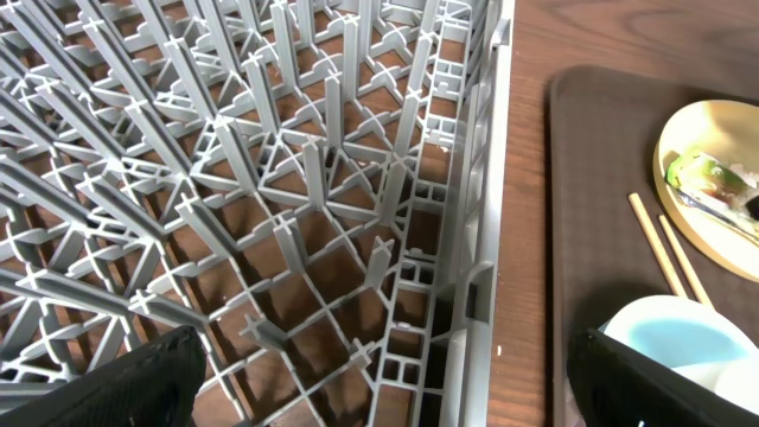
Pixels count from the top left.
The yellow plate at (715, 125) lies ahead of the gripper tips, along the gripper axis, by 294 millimeters.
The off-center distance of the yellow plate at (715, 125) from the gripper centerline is 318 millimeters right.
